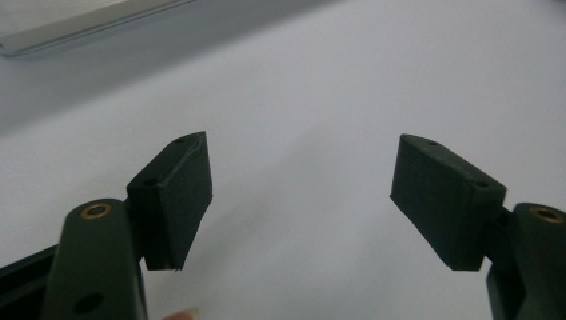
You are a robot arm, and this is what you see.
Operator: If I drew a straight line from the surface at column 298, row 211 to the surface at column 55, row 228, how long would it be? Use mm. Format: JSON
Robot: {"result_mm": 113}
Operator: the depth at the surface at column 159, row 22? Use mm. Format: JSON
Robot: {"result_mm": 191}
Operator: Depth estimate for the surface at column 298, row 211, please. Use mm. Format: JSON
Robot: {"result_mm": 153}
